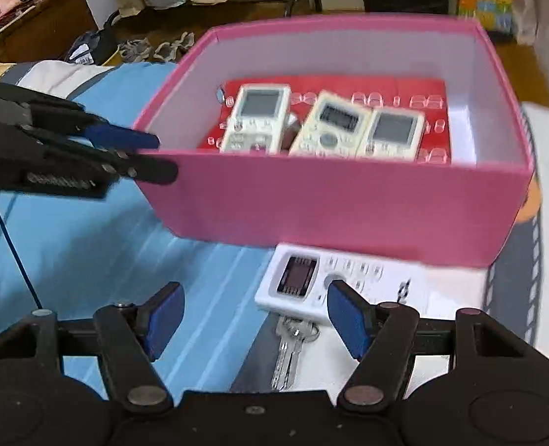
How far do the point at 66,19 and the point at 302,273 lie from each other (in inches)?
52.51

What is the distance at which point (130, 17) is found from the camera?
1652 millimetres

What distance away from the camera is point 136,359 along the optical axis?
6.9 centimetres

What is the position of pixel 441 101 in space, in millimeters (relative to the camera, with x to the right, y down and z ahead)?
(174, -122, 337)

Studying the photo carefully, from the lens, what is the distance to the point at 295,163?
0.739 ft

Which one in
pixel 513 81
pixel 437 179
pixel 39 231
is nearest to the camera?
pixel 437 179

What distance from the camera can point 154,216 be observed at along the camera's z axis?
0.364 meters

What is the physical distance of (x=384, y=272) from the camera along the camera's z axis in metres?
0.263

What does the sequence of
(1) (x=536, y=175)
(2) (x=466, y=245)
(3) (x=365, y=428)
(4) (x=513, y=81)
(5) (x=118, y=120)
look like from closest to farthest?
(3) (x=365, y=428) → (2) (x=466, y=245) → (1) (x=536, y=175) → (5) (x=118, y=120) → (4) (x=513, y=81)

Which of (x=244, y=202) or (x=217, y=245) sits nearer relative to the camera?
(x=244, y=202)

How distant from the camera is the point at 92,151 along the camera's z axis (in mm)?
183

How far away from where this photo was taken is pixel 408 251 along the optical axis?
0.892 feet

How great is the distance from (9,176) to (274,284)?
0.197 metres

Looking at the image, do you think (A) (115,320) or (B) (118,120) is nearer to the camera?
(A) (115,320)

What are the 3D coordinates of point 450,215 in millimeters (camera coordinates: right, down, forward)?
(118, -4, 226)

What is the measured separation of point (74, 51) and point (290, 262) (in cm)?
120.4

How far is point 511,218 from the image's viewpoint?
8.44 inches

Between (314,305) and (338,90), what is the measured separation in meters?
0.232

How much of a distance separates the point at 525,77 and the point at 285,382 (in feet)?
4.723

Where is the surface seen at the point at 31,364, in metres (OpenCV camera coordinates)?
(-0.047, 0.029, 0.057)

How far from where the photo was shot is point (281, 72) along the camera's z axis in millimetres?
397

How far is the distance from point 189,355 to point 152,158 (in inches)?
6.01

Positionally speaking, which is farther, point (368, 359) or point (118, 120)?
point (118, 120)
